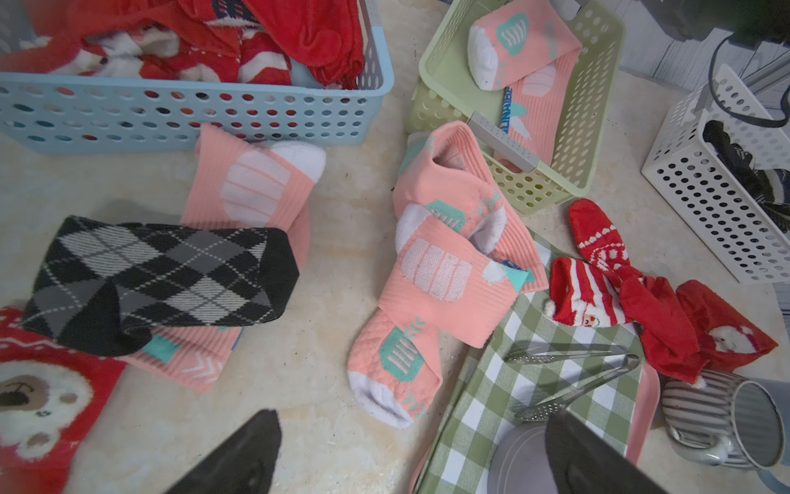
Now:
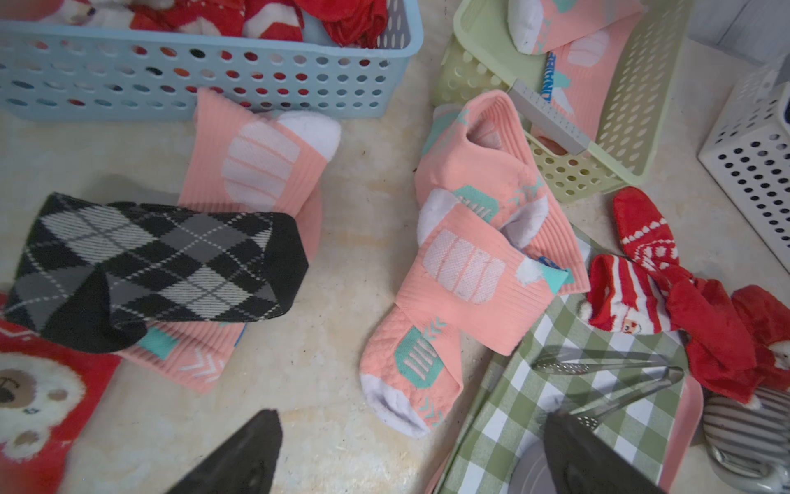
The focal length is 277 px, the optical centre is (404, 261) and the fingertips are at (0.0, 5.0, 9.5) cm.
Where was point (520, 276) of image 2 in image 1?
[486, 277]
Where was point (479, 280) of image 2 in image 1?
[450, 280]
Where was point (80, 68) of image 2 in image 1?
[99, 109]
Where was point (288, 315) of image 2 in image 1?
[281, 320]
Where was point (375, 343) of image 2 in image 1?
[361, 343]
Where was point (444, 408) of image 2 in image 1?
[426, 400]
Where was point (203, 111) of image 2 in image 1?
[205, 143]
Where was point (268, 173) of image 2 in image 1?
[262, 194]
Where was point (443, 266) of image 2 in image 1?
[418, 269]
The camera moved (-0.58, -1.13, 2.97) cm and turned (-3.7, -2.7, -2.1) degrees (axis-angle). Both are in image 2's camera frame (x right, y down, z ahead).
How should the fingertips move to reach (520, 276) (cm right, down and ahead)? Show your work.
Match in image 1: (486, 277)
Lens distortion: small
Without the rotation = (486, 277) rotated by (3.7, 2.7, 2.1) degrees = (500, 262)
Disparity in x = 500 - 520 = -20 px
Pixels from centre = 500 - 404 = 96 px
Depth = (focal length * move right - pixels from centre * move ahead) / disparity = (277 * (-0.58) - 96 * 2.97) / (-20) = (-160.66 - 285.12) / (-20) = -445.78 / (-20) = 22.3 cm
Right of the camera = (x - centre x) * depth / focal length = (520 - 404) * 22.3 / 277 = 9.3 cm
Down from the camera = (y - centre y) * depth / focal length = (276 - 261) * 22.3 / 277 = 1.2 cm
From the fingertips = (right, down, depth) - fingertips = (9.3, 1.2, 22.3) - (0.0, 5.0, 9.5) = (9.3, -3.8, 12.8) cm
Would closing now pinch that exact spot? no
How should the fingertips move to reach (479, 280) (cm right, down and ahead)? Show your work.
Match in image 1: (450, 280)
Lens distortion: small
Without the rotation = (450, 280) rotated by (3.7, 2.7, 2.1) degrees = (463, 264)
Disparity in x = 463 - 479 = -16 px
Pixels from centre = 463 - 404 = 59 px
Depth = (focal length * move right - pixels from centre * move ahead) / disparity = (277 * (-0.58) - 59 * 2.97) / (-16) = (-160.66 - 175.23) / (-16) = -335.89 / (-16) = 21.0 cm
Right of the camera = (x - centre x) * depth / focal length = (479 - 404) * 21.0 / 277 = 5.7 cm
Down from the camera = (y - centre y) * depth / focal length = (280 - 261) * 21.0 / 277 = 1.4 cm
From the fingertips = (right, down, depth) - fingertips = (5.7, 1.4, 21.0) - (0.0, 5.0, 9.5) = (5.7, -3.6, 11.5) cm
Would closing now pinch that exact spot? no
